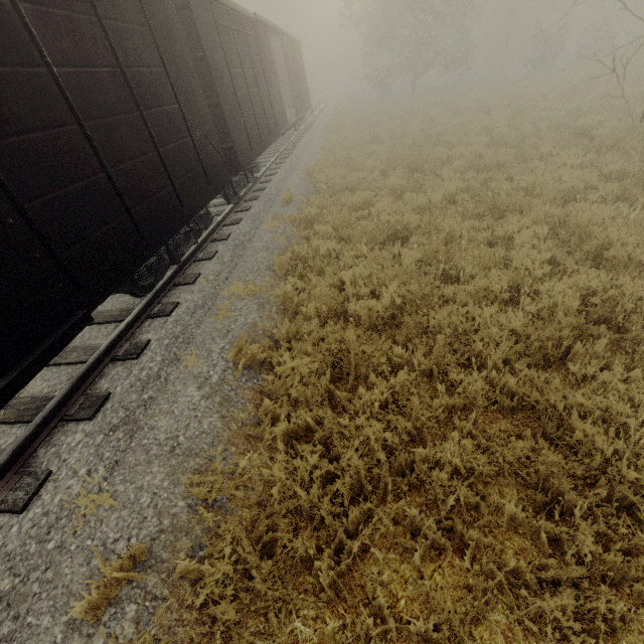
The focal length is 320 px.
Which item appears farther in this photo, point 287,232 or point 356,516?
point 287,232

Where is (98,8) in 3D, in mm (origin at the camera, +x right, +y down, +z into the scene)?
(-2825, -3955, 4062)

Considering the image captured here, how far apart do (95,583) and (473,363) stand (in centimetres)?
412

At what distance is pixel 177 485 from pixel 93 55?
514 centimetres

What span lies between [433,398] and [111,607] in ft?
11.8

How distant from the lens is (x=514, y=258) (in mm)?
5145

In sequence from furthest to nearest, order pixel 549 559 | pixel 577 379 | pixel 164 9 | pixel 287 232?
pixel 287 232, pixel 164 9, pixel 577 379, pixel 549 559

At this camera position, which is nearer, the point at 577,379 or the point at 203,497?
the point at 203,497

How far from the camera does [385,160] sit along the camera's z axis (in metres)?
12.3

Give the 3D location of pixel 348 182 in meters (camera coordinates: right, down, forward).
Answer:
(0.86, -4.50, 10.41)

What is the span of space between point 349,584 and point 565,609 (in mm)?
1529

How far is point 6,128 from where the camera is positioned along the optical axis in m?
2.90

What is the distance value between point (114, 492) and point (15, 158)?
3.30 m

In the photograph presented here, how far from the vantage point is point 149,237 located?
4637mm

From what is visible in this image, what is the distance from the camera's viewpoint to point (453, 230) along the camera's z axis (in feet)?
21.7

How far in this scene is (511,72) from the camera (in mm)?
29391

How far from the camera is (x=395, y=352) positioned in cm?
439

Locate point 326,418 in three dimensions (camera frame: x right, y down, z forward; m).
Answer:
(0.05, 1.11, 3.71)

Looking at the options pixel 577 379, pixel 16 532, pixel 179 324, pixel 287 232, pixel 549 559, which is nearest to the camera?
pixel 549 559

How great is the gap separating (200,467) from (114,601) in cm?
114

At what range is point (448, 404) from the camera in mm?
3719

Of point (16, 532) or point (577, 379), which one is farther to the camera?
point (577, 379)

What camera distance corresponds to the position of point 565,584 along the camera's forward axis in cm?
240
